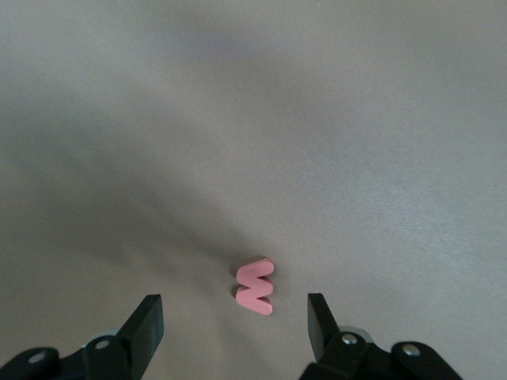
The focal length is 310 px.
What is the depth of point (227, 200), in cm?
20.6
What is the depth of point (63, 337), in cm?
21.4
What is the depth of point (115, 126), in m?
0.204
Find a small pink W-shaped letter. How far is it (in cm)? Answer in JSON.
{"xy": [250, 296], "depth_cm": 20.2}
